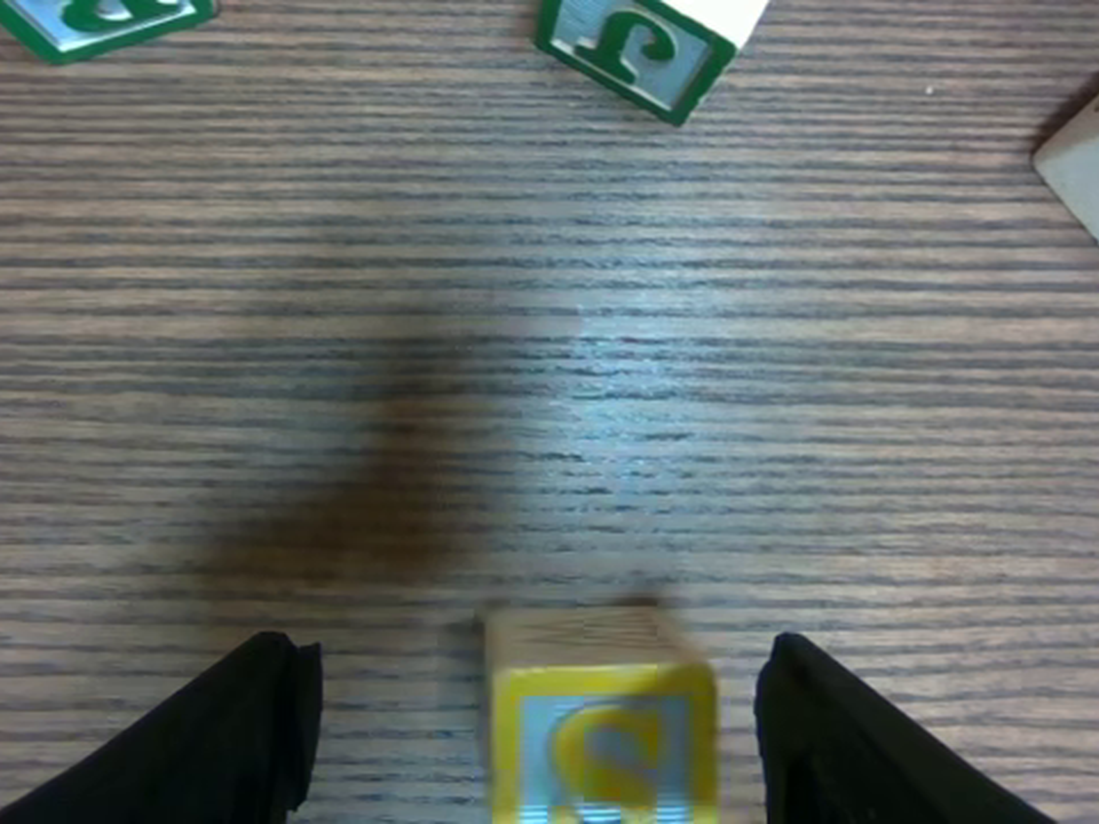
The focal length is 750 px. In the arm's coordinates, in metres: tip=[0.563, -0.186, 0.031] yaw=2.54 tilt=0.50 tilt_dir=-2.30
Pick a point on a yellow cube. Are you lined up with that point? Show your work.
Yellow cube: at (601, 731)
Going straight down, the gripper lands at: (505, 676)
Error right in the image ~ 0.012 m
Error up in the image ~ -0.006 m
Image right, in the arm's axes = (cos(yaw), sin(yaw)) = (cos(2.54), sin(2.54)) = (-0.824, 0.566)
Image up, in the arm's axes = (-sin(yaw), cos(yaw)) = (-0.566, -0.824)
Move = error right * image right + error up * image up = 0.012 * (-0.824, 0.566) + (-0.006) * (-0.566, -0.824) = (-0.006, 0.012) m
Target = tip + move = (0.563, -0.186) + (-0.006, 0.012) = (0.557, -0.174) m
Distance to move = sqrt((-0.006)**2 + 0.012**2) = 0.013 m
Lined up (within 0.02 m)? 0.013 < 0.02, so yes
